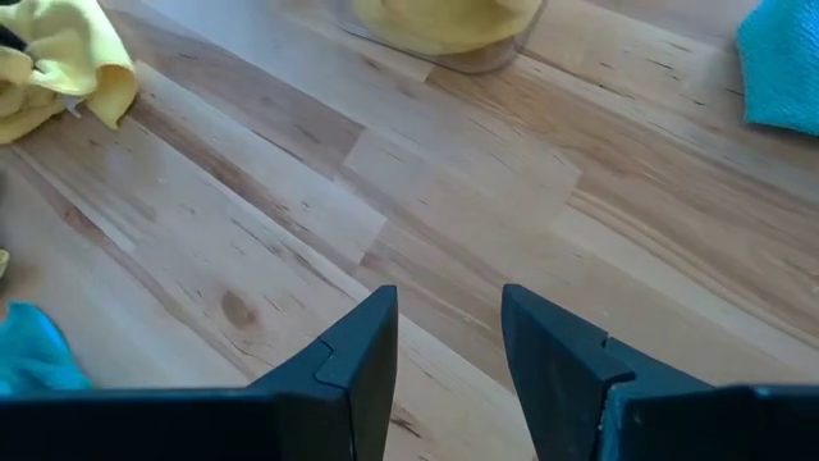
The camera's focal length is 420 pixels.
Query: I'm aiming for the yellow towel @ (74, 63): left or right from here?
Result: left
Query: I'm aiming for the teal towel @ (777, 36): left or right from here?
Result: right
Query: How much up or down, in end-effector terms, separates the jaws' aim from the teal towel @ (777, 36) (mm)? Use signs: + is down.
Result: -74
